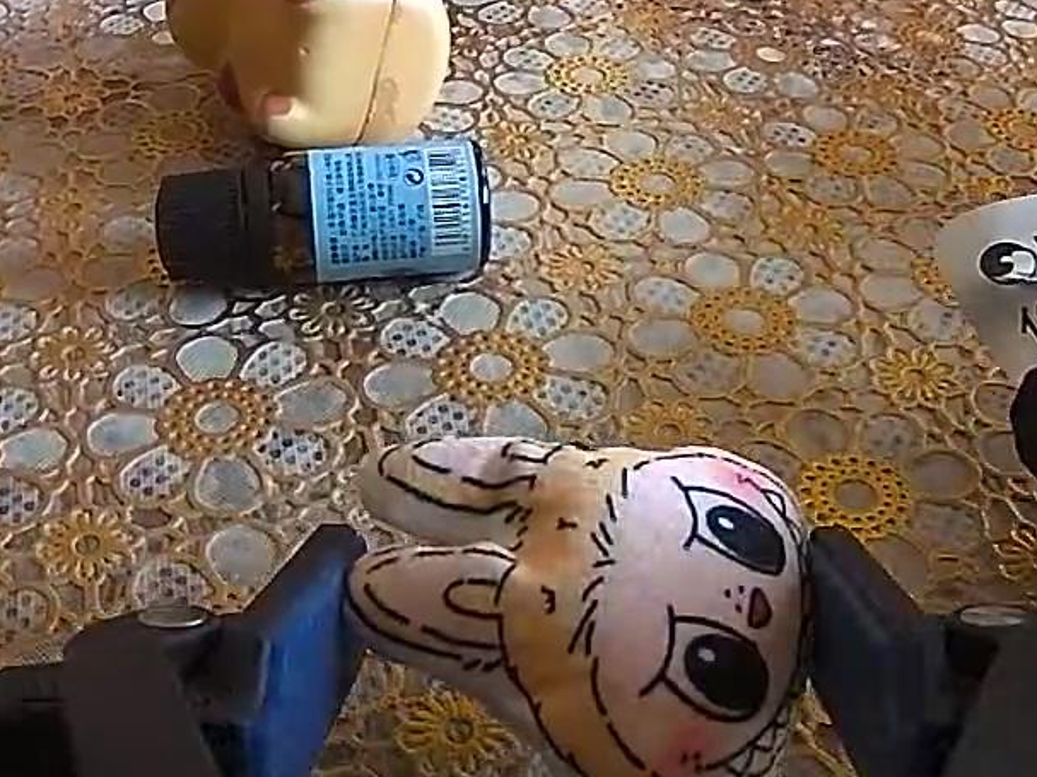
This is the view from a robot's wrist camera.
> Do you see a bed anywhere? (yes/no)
No.
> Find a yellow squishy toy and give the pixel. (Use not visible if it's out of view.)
(x=304, y=41)
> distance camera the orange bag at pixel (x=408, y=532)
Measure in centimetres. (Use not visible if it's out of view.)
not visible
